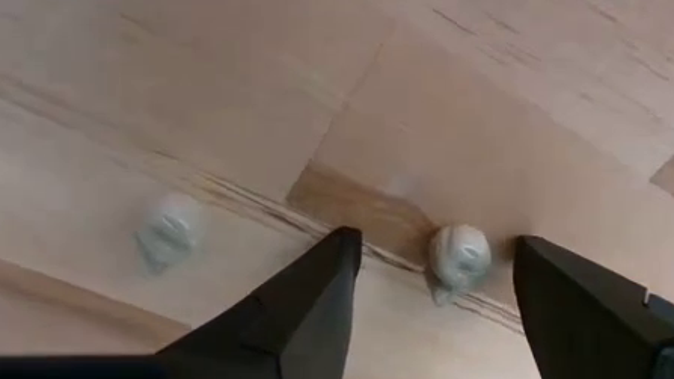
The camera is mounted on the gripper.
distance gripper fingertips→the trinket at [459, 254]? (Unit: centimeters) Distance is 1.2 centimeters.
